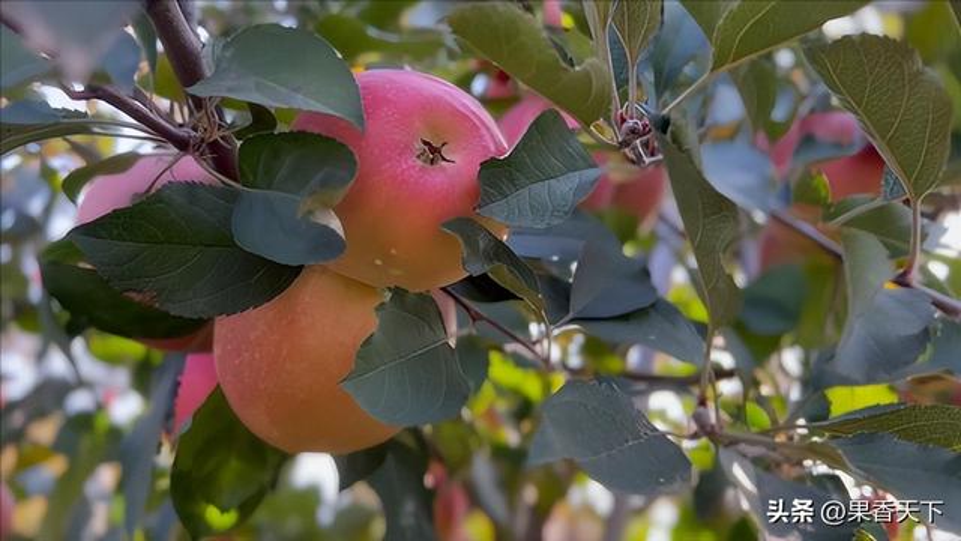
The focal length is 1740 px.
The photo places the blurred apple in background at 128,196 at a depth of 69 centimeters.
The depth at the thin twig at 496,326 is 71 centimeters.
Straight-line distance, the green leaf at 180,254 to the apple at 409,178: 8 centimeters.
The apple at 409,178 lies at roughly 59 centimeters from the camera.
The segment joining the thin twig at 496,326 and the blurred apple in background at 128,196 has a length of 16 centimeters.
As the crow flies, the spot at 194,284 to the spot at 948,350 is 30 centimeters.
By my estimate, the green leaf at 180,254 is 60 centimeters from the camera.
